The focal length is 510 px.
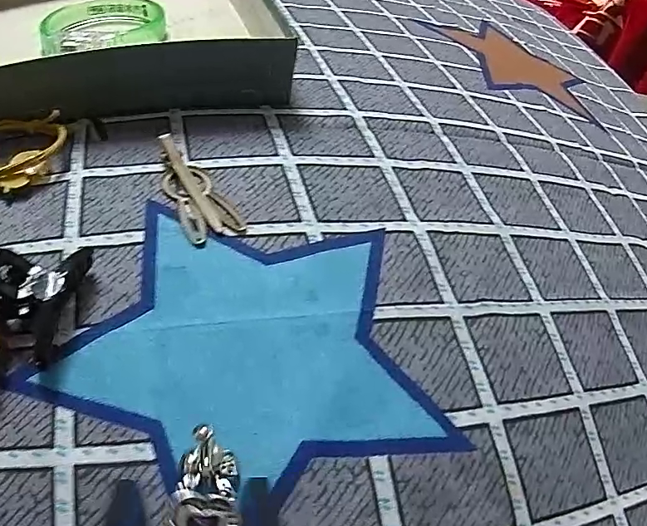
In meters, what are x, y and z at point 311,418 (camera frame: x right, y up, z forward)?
(-0.003, -0.043, 0.140)

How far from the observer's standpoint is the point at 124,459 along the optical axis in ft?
0.392

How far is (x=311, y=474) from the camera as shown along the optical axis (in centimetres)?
12.9

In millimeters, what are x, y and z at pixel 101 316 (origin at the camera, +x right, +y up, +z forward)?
(-68, -15, 147)

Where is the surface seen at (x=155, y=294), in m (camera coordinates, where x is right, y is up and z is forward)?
(-0.053, -0.010, 0.157)

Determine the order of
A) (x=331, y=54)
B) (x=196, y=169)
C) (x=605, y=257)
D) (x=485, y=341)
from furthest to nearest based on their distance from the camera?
1. (x=331, y=54)
2. (x=605, y=257)
3. (x=196, y=169)
4. (x=485, y=341)

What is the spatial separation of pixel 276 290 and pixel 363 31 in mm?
247

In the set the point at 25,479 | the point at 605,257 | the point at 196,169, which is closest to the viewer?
the point at 25,479

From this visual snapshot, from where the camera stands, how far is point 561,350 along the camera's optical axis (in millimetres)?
180

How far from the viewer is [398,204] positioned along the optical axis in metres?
0.210

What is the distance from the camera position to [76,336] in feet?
0.462

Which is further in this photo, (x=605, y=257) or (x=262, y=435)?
(x=605, y=257)

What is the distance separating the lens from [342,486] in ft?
0.422

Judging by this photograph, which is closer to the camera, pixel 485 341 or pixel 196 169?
pixel 485 341

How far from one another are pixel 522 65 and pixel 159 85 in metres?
0.294

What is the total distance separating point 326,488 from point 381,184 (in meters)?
0.131

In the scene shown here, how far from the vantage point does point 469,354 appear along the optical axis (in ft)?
0.550

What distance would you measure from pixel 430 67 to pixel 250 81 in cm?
14.2

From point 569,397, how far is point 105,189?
0.190 meters

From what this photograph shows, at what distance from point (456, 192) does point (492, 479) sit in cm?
12.8

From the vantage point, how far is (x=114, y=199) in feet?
0.598

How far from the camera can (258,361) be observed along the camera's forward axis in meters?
0.148

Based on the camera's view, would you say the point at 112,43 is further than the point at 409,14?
No
